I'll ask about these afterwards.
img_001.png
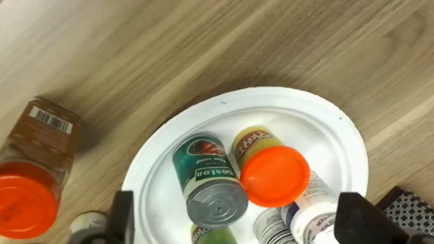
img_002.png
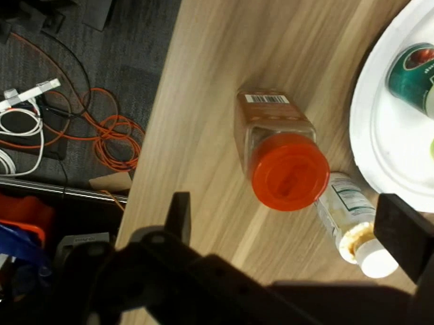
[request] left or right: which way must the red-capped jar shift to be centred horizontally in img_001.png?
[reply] right
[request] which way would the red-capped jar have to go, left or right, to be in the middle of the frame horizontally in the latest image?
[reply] left
